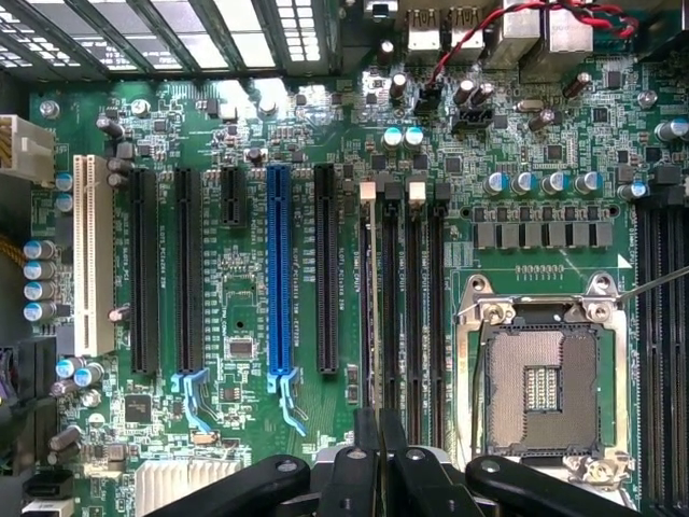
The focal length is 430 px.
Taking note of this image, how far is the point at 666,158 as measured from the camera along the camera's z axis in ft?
0.620

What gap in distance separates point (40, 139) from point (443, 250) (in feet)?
0.600

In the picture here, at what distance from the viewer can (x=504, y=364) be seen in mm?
188

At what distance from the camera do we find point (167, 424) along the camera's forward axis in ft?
0.627

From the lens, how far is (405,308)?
0.189m

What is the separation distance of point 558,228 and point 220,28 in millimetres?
159

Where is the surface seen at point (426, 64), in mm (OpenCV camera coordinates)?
(37, -89, 189)

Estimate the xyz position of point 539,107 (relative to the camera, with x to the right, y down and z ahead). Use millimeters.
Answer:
(88, -70, 188)

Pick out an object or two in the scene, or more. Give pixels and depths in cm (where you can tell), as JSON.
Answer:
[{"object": "ram", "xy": [374, 312]}, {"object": "empty CPU socket", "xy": [538, 388], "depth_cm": 18.8}]

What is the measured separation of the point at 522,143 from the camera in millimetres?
190

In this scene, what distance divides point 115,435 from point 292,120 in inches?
6.49

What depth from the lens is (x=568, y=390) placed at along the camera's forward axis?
0.188 m

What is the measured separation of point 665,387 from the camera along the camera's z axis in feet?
0.616

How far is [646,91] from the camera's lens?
0.188m
